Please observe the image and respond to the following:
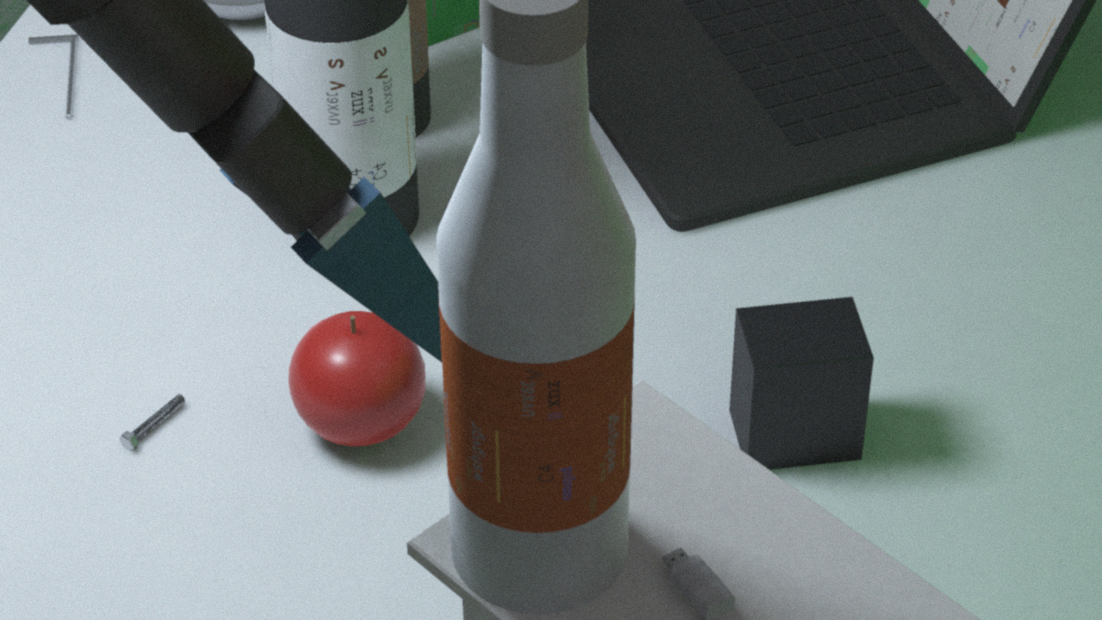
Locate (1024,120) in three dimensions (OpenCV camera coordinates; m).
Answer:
(0.278, -0.111, 1.419)

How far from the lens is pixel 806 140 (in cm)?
141.1

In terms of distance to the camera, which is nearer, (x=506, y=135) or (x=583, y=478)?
(x=506, y=135)

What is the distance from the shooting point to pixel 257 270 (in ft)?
4.426

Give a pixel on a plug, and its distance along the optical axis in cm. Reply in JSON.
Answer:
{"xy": [699, 584], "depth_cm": 79.4}

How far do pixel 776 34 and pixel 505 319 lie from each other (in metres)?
0.815

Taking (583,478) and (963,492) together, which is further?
(963,492)

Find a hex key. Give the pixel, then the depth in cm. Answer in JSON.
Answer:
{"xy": [71, 65], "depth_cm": 148.3}

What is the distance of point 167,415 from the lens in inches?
49.58

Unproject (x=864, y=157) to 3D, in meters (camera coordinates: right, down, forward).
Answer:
(0.182, -0.089, 1.402)

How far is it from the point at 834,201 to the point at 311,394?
1.154 feet

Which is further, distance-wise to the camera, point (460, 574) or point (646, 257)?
point (646, 257)

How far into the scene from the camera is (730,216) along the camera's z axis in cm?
137.5

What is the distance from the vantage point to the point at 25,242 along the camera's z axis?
136.8 centimetres

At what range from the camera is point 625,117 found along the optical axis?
143.0 centimetres

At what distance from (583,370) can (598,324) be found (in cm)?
1.7

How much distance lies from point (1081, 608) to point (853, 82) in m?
0.408

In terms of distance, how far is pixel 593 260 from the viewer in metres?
0.702

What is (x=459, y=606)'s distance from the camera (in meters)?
1.169
